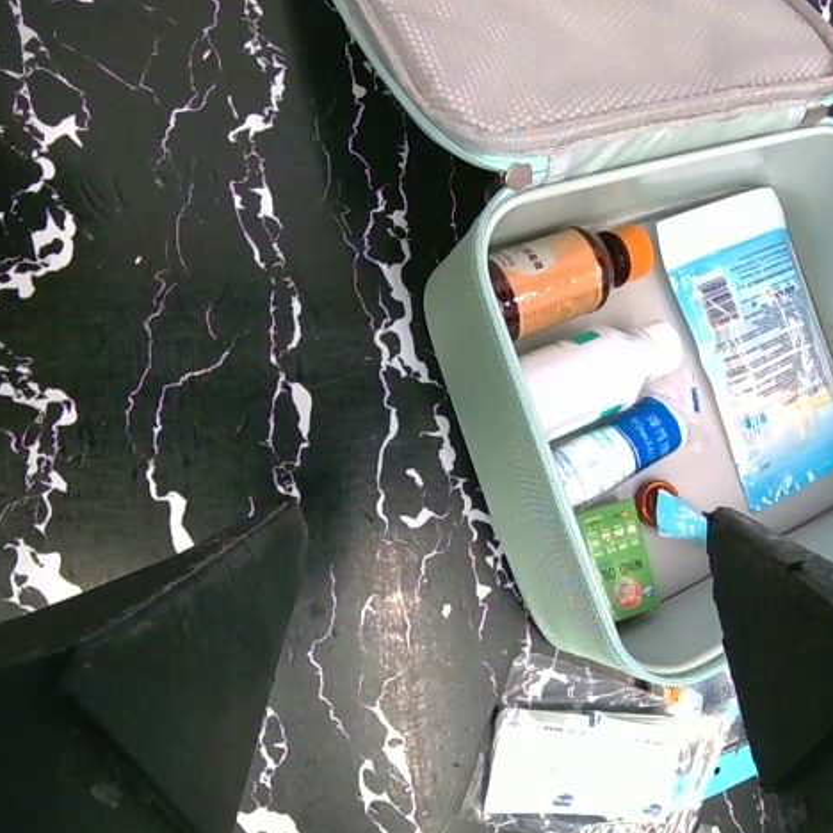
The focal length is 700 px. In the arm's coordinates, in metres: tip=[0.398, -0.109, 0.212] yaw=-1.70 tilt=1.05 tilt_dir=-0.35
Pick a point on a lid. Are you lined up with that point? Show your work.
Lid: pixel (561, 88)
Going straight down, the gripper lands at: (352, 527)
Offset right in the image: about 0.066 m
Offset up in the image: about 0.191 m
Image right, in the arm's axes = (cos(yaw), sin(yaw)) = (cos(-1.70), sin(-1.70)) = (-0.129, -0.992)
Image up, in the arm's axes = (-sin(yaw), cos(yaw)) = (0.992, -0.129)
Move = offset right * image right + offset up * image up = 0.066 * (-0.129, -0.992) + 0.191 * (0.992, -0.129) = (0.181, -0.090) m
Target = tip + move = (0.398, -0.109) + (0.181, -0.090) = (0.579, -0.199) m
Length of the move = sqrt(0.181^2 + (-0.090)^2) = 0.202 m
Lined up (within 0.02 m)? 0.202 >= 0.02, so no
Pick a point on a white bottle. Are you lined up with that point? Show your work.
White bottle: pixel (588, 376)
Going straight down, the gripper lands at: (352, 527)
Offset right in the image: about 0.099 m
Offset up in the image: about 0.073 m
Image right, in the arm's axes = (cos(yaw), sin(yaw)) = (cos(-1.70), sin(-1.70)) = (-0.129, -0.992)
Image up, in the arm's axes = (-sin(yaw), cos(yaw)) = (0.992, -0.129)
Move = offset right * image right + offset up * image up = 0.099 * (-0.129, -0.992) + 0.073 * (0.992, -0.129) = (0.060, -0.108) m
Target = tip + move = (0.398, -0.109) + (0.060, -0.108) = (0.458, -0.217) m
Length of the move = sqrt(0.060^2 + (-0.108)^2) = 0.124 m
Lined up (within 0.02 m)? 0.124 >= 0.02, so no
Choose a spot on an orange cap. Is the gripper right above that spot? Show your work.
Orange cap: pixel (639, 246)
Going straight down, the gripper lands at: (352, 527)
Offset right in the image: about 0.130 m
Offset up in the image: about 0.145 m
Image right, in the arm's axes = (cos(yaw), sin(yaw)) = (cos(-1.70), sin(-1.70)) = (-0.129, -0.992)
Image up, in the arm's axes = (-sin(yaw), cos(yaw)) = (0.992, -0.129)
Move = offset right * image right + offset up * image up = 0.130 * (-0.129, -0.992) + 0.145 * (0.992, -0.129) = (0.127, -0.148) m
Target = tip + move = (0.398, -0.109) + (0.127, -0.148) = (0.525, -0.257) m
Length of the move = sqrt(0.127^2 + (-0.148)^2) = 0.195 m
Lined up (within 0.02 m)? 0.195 >= 0.02, so no
